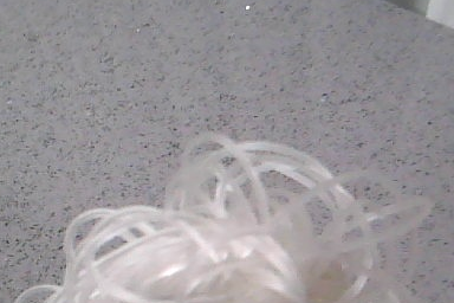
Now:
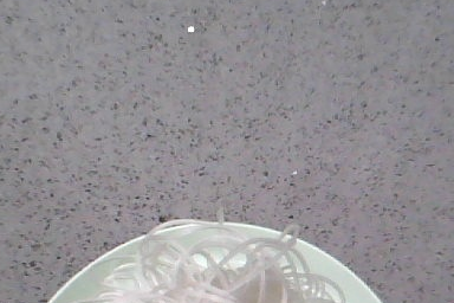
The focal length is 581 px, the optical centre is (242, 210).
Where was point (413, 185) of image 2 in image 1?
[420, 261]
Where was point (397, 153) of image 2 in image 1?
[403, 231]
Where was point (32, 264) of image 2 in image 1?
out of view
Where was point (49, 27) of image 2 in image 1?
[75, 147]
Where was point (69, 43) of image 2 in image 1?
[93, 159]
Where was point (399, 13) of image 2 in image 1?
[391, 102]
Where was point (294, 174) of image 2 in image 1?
hidden
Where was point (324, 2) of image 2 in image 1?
[321, 100]
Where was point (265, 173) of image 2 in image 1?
hidden
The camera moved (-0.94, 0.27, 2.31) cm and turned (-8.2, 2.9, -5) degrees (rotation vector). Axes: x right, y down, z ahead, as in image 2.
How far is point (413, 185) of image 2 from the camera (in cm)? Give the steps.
Match in image 1: (420, 261)
Lens distortion: small
Corrected for the turn = (420, 261) rotated by (8.2, -2.9, 5) degrees = (386, 191)
Shift in x = 386 - 413 = -27 px
Pixels from centre = 386 - 242 = 144 px
Depth = (focal length × move right - pixels from centre × move ahead) / shift = (581 × (-0.94) - 144 × 2.31) / (-27) = (-546.14 - 332.64) / (-27) = -878.78 / (-27) = 32.5 cm
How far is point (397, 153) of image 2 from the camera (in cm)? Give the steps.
Match in image 1: (403, 231)
Lens distortion: small
Corrected for the turn = (403, 231) rotated by (8.2, -2.9, 5) degrees = (373, 161)
Shift in x = 373 - 397 = -24 px
Pixels from centre = 373 - 242 = 131 px
Depth = (focal length × move right - pixels from centre × move ahead) / shift = (581 × (-0.94) - 131 × 2.31) / (-24) = (-546.14 - 302.61) / (-24) = -848.75 / (-24) = 35.4 cm
